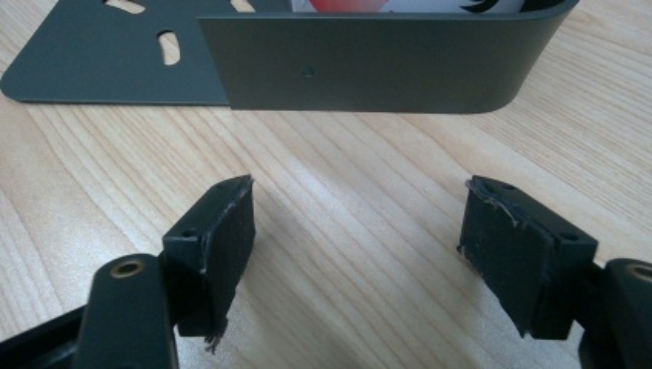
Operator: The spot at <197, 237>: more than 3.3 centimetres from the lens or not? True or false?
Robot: true
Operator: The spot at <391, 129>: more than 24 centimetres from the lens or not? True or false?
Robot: false
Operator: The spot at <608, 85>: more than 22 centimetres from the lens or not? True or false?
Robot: false
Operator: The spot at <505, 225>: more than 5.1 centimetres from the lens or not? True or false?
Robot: true
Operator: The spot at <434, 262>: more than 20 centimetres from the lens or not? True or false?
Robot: false
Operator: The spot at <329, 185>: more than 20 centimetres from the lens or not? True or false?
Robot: false
